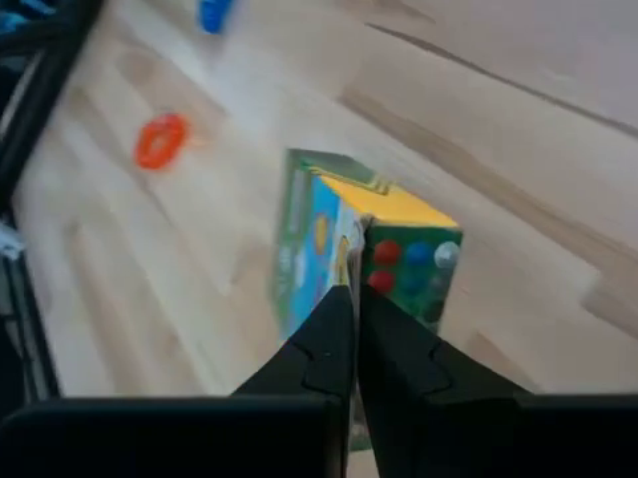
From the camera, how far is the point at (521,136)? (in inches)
~6.8 in

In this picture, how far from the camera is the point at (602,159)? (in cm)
~15.3 cm

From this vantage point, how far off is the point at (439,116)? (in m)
~0.198 m

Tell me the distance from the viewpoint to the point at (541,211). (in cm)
~16.3 cm

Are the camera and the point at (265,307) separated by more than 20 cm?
Yes

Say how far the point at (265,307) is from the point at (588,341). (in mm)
~153 mm

